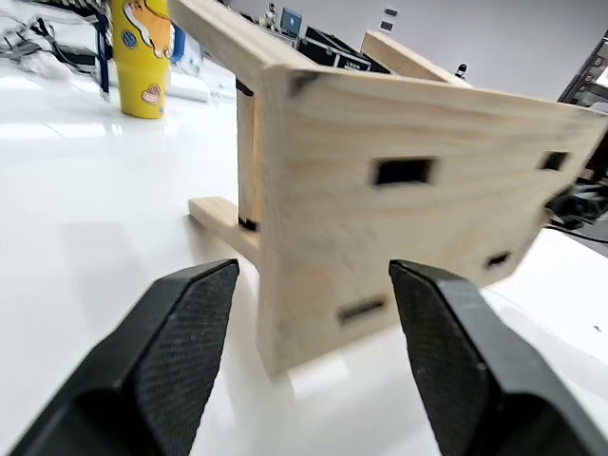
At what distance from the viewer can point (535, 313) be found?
15.38 inches

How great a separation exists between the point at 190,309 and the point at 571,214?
0.283 m

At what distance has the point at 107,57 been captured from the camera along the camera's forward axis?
453 mm

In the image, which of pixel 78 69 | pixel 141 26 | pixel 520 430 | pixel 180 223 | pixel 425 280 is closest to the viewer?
pixel 520 430

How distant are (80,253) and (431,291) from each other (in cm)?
28.8

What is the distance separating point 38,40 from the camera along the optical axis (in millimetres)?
571

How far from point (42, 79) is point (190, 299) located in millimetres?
702

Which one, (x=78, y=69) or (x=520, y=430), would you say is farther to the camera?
(x=78, y=69)

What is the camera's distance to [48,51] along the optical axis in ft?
1.813

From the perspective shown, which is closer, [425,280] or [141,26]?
[425,280]

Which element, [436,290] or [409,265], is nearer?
[436,290]

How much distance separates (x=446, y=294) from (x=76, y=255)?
0.290 meters

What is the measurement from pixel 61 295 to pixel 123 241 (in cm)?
7.2

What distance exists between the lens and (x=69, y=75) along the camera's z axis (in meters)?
0.536

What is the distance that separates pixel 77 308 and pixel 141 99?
1.362 ft

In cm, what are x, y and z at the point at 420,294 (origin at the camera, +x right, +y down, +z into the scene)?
(2.9, 1.2, 7.6)

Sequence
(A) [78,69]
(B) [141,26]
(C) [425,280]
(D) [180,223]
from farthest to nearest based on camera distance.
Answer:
(A) [78,69], (B) [141,26], (D) [180,223], (C) [425,280]

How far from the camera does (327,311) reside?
0.502 feet

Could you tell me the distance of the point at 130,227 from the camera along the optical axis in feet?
0.946

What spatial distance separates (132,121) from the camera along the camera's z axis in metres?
0.481

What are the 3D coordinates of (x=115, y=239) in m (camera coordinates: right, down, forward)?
(-0.182, -0.009, 0.270)

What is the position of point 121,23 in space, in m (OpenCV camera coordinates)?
(-0.275, -0.329, 0.415)

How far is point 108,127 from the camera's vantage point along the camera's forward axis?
0.438 meters
